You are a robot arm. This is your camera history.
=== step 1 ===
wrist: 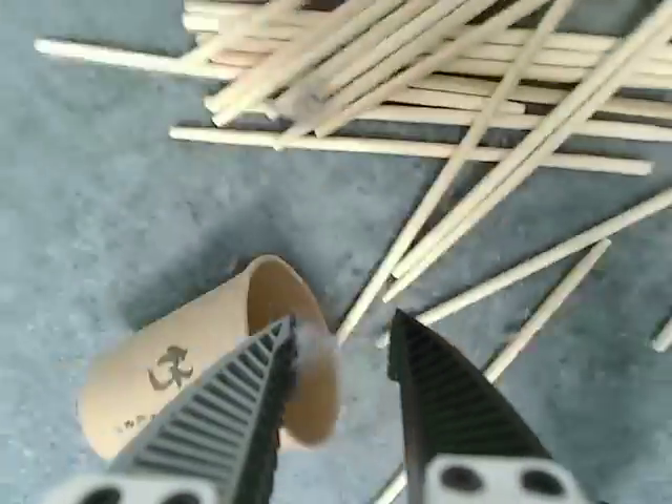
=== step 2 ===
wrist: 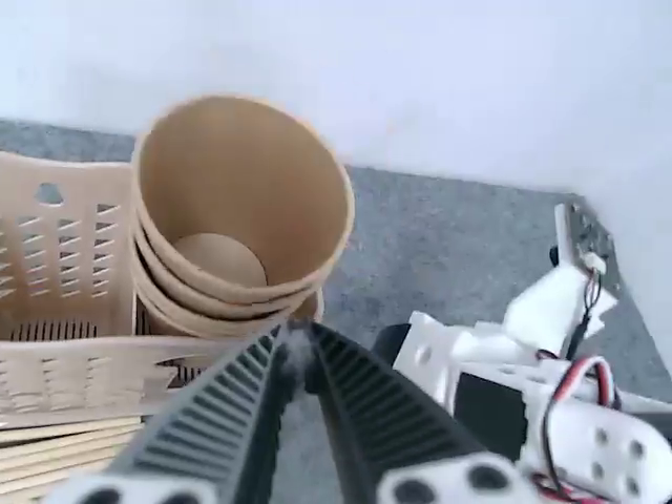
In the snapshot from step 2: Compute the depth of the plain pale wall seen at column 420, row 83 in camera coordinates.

41.8 cm

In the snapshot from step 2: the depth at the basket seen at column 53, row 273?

25.3 cm

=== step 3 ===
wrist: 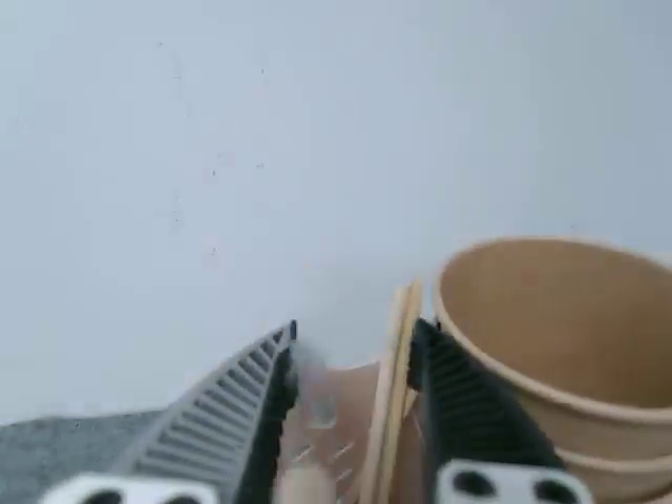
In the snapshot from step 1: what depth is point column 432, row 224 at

20.7 cm

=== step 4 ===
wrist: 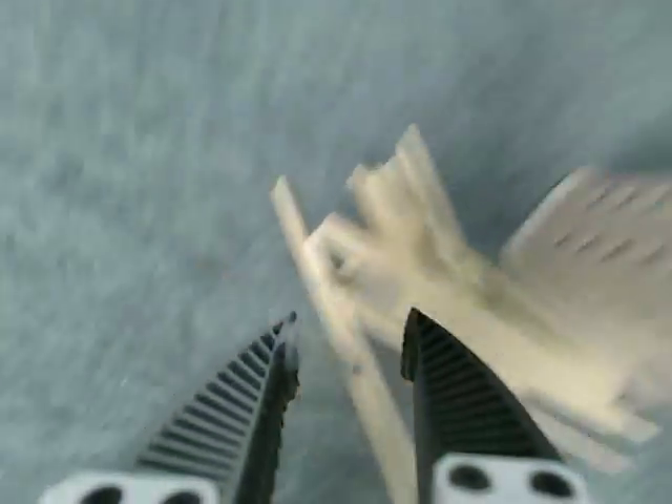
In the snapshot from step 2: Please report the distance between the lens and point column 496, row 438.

16.5 cm

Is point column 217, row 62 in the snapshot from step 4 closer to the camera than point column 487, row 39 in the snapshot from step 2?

yes

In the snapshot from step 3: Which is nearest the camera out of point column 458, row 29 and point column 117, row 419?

point column 458, row 29

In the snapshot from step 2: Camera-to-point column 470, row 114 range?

46.8 cm

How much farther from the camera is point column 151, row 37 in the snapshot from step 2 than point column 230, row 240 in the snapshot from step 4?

10.0 cm

